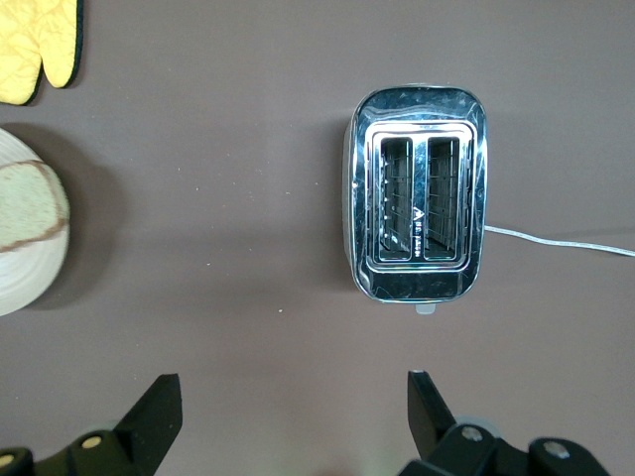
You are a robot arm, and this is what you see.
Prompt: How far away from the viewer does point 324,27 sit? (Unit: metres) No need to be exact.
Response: 0.57 m

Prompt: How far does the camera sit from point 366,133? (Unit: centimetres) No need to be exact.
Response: 42 cm

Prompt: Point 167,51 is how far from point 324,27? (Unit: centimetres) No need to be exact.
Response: 24 cm

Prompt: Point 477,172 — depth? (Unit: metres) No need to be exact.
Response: 0.42 m

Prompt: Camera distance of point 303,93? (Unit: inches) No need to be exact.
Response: 23 in

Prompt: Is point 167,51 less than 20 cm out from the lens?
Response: No

